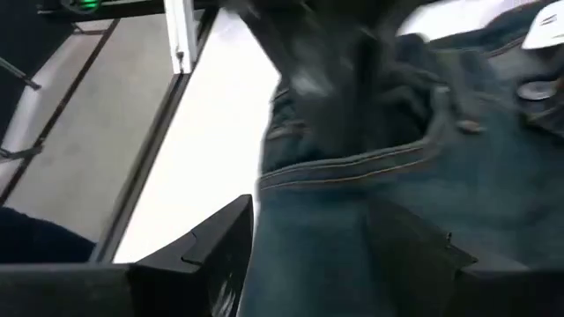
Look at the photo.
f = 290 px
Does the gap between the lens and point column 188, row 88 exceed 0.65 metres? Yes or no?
No

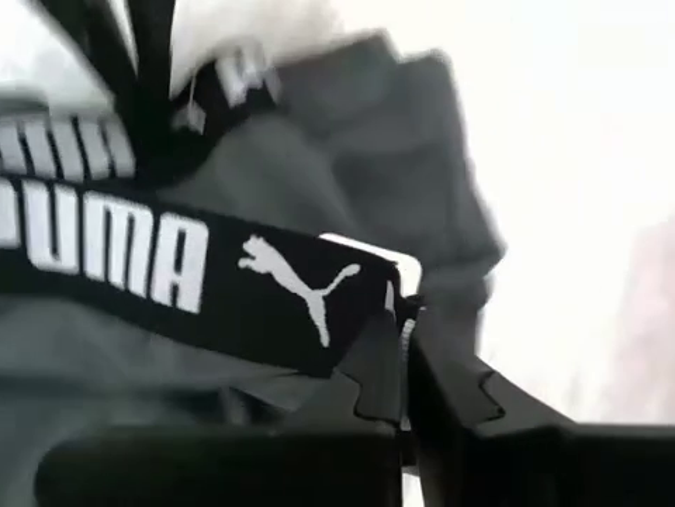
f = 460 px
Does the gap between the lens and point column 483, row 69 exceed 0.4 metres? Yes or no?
No

